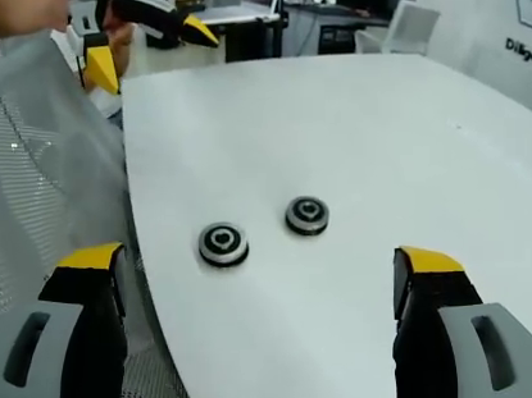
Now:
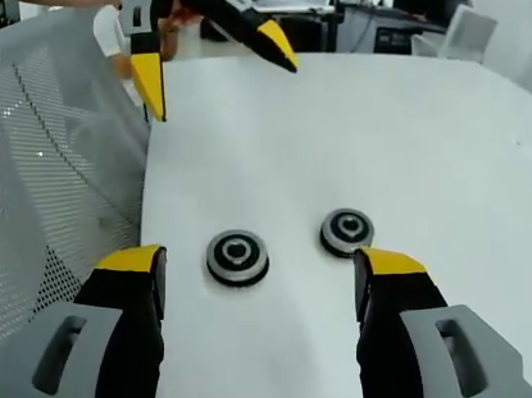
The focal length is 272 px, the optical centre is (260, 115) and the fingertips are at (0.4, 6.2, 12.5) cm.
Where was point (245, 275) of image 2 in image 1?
[231, 257]
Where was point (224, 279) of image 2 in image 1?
[214, 262]
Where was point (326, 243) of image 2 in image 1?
[291, 225]
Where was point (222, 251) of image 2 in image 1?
[211, 239]
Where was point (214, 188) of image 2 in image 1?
[190, 189]
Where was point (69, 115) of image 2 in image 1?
[52, 138]
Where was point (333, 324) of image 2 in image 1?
[306, 296]
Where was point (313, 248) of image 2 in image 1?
[281, 231]
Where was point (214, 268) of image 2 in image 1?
[205, 253]
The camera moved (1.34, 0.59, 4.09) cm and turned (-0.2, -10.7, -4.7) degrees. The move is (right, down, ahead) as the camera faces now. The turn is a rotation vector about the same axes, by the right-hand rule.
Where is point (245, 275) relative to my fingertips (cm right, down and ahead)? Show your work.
Same point in image 1: (231, 257)
Lens distortion: too large to triangulate
Depth by eye ≈ 15.5 cm
Right of the camera ≈ -1.0 cm
Down from the camera ≈ 10.5 cm
Offset = (right, down, depth) - fingertips = (-1.0, 10.5, 15.5) - (0.4, 6.2, 12.5) = (-1.4, 4.3, 3.0) cm
Is that point where the fingertips would close? no
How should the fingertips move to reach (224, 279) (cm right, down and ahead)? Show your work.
Same point in image 1: (214, 262)
Lens distortion: too large to triangulate
Depth by eye ≈ 15.4 cm
Right of the camera ≈ -2.4 cm
Down from the camera ≈ 10.8 cm
Offset = (right, down, depth) - fingertips = (-2.4, 10.8, 15.4) - (0.4, 6.2, 12.5) = (-2.8, 4.6, 2.9) cm
Is that point where the fingertips would close? no
